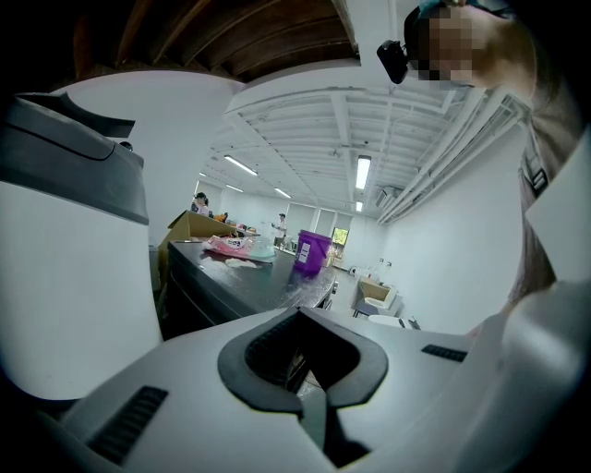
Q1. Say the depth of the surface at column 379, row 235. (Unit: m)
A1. Maybe 3.857 m.

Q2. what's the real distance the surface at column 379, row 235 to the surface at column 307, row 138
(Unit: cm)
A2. About 333.3 cm, straight-line.

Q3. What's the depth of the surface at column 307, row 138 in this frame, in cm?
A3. Maybe 211.7 cm.

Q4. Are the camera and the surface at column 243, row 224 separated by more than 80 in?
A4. yep

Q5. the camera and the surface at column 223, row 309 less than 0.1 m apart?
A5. nope

